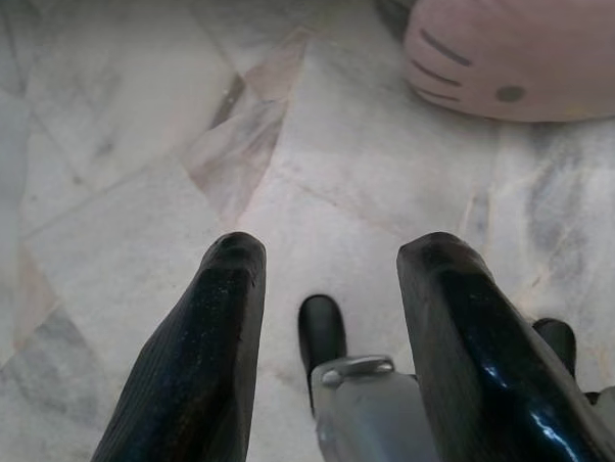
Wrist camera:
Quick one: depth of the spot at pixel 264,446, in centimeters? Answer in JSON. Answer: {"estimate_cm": 62.7}
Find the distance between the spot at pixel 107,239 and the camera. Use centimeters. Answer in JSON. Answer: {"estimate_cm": 67.2}
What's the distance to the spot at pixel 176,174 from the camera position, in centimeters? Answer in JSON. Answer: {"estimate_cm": 67.9}
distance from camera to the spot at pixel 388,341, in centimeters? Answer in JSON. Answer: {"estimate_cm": 63.6}
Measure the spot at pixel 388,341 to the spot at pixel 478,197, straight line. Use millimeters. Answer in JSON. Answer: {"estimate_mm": 266}
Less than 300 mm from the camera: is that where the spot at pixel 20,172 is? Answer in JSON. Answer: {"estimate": false}
